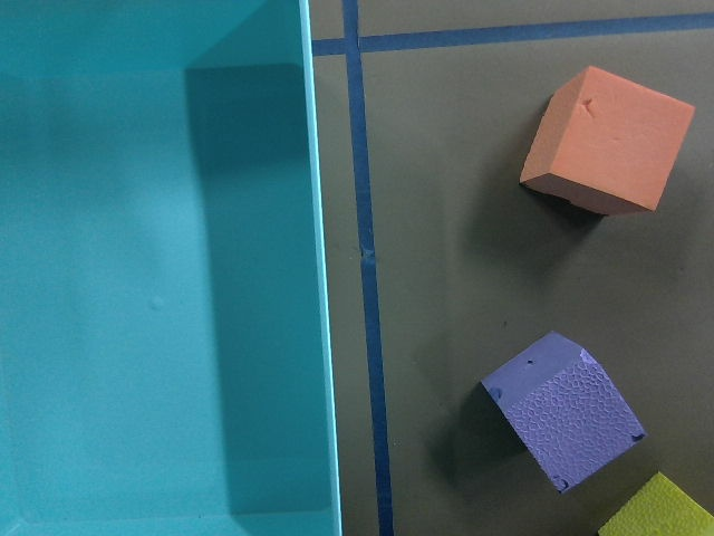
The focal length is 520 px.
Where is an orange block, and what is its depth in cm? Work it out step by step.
Pixel: (608, 140)
Endpoints: (542, 119), (670, 170)
Span in the image = sqrt((670 - 542)**2 + (170 - 119)**2) = 138 px
Real span ~ 8.0 cm
Depth = focal length * real span / span in the image = 520 * 8.0 / 138 = 30.1 cm
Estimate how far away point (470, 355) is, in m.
0.350
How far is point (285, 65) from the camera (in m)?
0.333
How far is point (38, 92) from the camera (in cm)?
33.5
